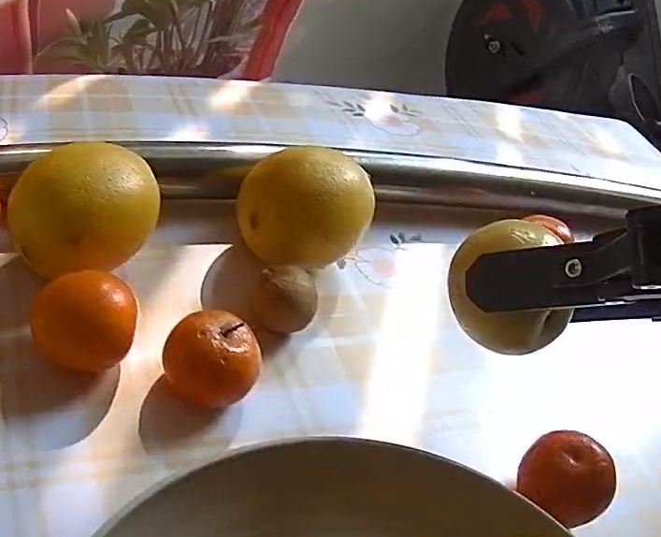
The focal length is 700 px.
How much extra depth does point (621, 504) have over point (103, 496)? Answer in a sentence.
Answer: The additional distance from the camera to point (621, 504), beyond point (103, 496), is 6.3 cm.
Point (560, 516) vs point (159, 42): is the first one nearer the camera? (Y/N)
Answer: Y.
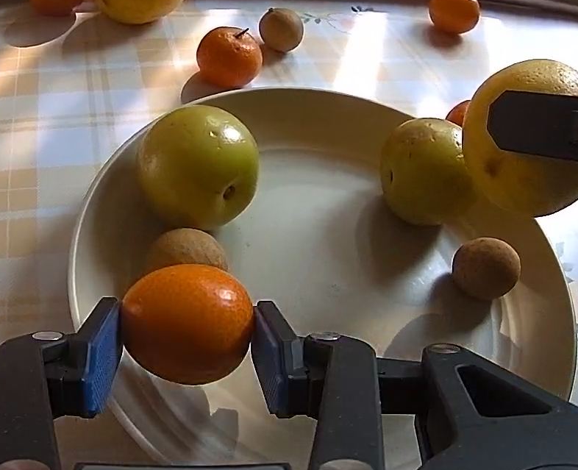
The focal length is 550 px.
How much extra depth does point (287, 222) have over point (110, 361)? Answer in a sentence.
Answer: The additional distance from the camera to point (287, 222), beyond point (110, 361), is 11.2 cm.
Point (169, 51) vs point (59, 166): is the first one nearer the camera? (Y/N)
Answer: N.
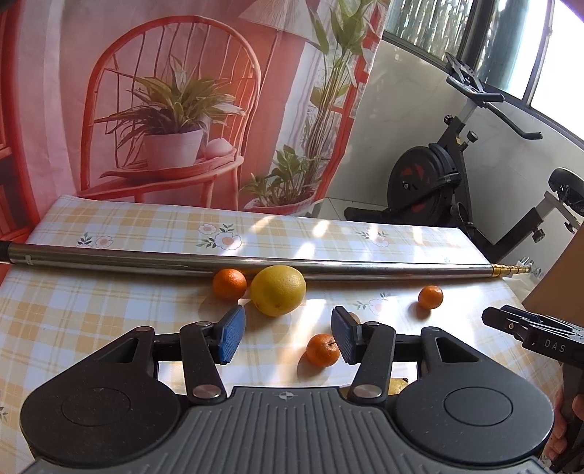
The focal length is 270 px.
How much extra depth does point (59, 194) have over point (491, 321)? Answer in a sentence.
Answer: The additional distance from the camera to point (59, 194), beyond point (491, 321), is 17.7 cm.
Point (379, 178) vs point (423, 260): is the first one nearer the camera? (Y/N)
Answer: N.
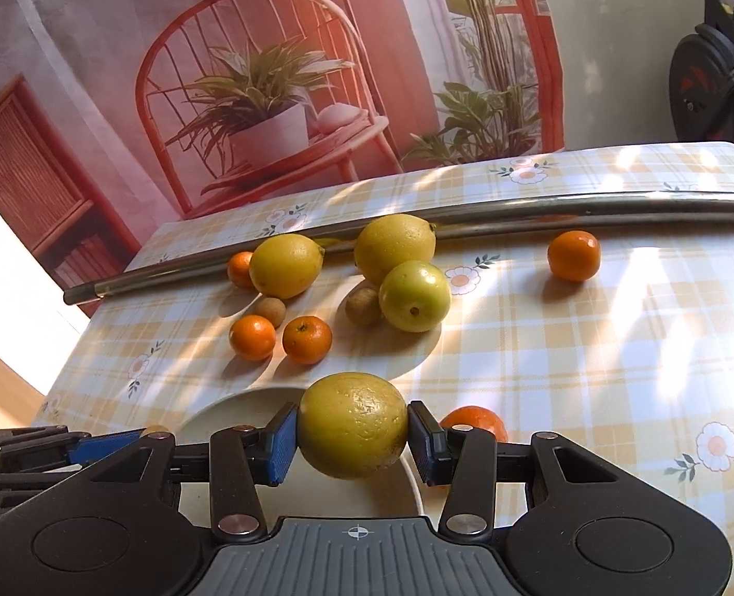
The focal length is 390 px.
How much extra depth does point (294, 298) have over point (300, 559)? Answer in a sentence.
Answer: The additional distance from the camera to point (294, 298), beyond point (300, 559), is 28.9 cm.
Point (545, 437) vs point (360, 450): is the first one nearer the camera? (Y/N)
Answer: Y.
